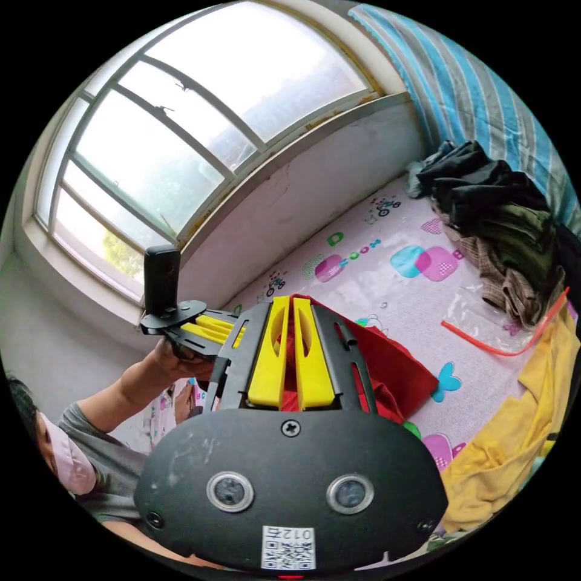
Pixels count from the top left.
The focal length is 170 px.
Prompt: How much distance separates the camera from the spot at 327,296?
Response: around 63.4 cm

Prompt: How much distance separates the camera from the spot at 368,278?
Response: around 55.7 cm

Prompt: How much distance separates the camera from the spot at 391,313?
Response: around 45.1 cm

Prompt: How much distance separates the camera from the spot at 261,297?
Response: around 90.3 cm

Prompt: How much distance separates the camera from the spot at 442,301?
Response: around 36.1 cm

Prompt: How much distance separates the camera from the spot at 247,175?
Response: around 76.4 cm

